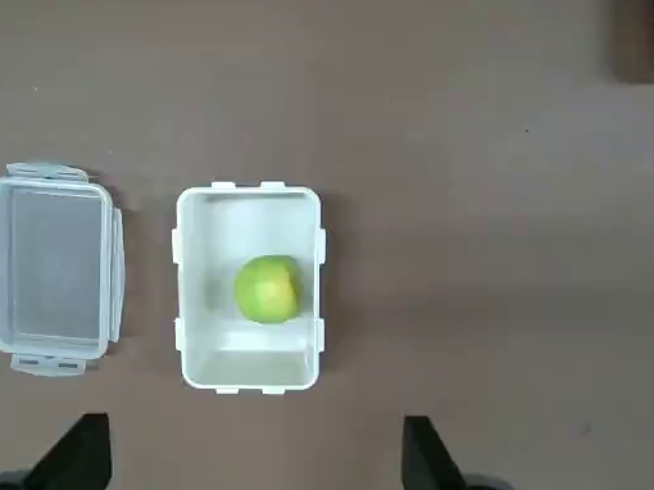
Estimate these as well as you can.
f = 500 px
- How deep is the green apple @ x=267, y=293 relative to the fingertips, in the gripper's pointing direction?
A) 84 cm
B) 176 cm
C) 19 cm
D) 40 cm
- D) 40 cm
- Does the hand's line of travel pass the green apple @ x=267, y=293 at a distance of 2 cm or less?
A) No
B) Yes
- A) No
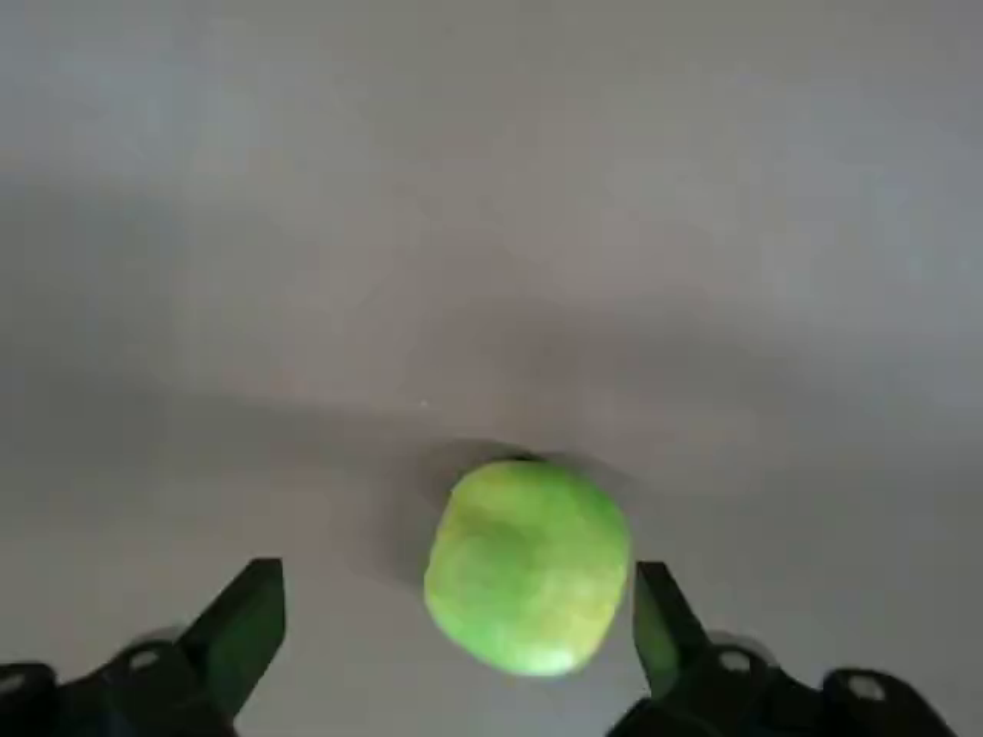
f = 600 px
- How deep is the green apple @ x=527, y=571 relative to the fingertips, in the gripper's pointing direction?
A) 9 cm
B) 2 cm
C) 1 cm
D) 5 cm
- D) 5 cm
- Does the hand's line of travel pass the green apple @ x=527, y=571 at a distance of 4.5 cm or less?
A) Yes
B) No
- A) Yes
